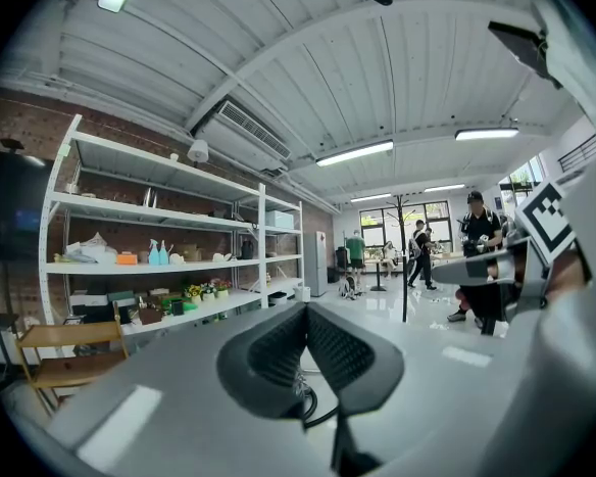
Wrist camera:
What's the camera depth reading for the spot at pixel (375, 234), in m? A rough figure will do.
5.5 m
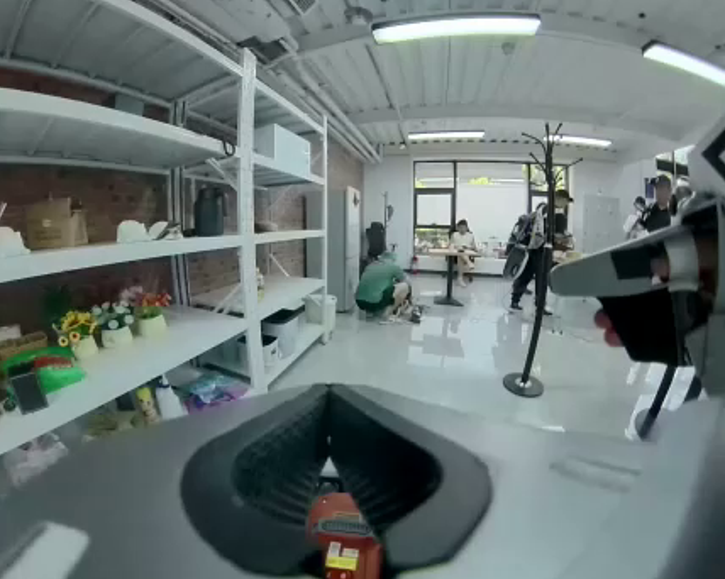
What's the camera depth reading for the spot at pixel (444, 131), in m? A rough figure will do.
3.5 m
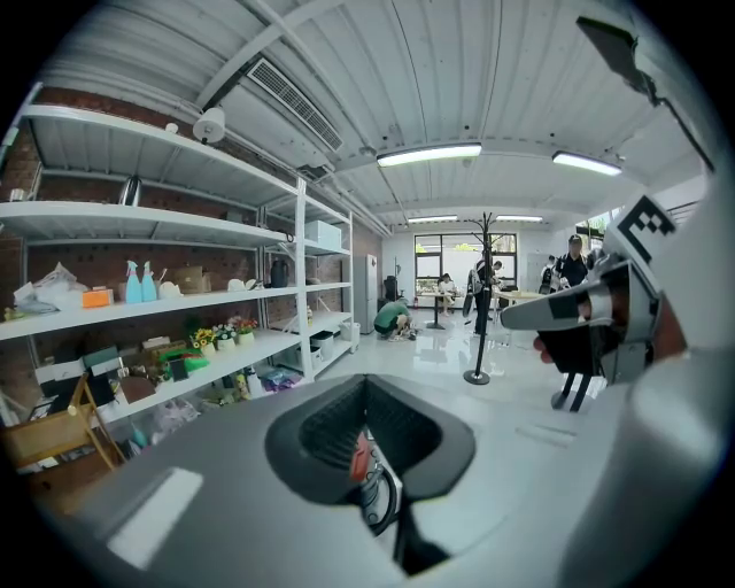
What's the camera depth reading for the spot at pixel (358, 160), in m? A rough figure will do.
2.0 m
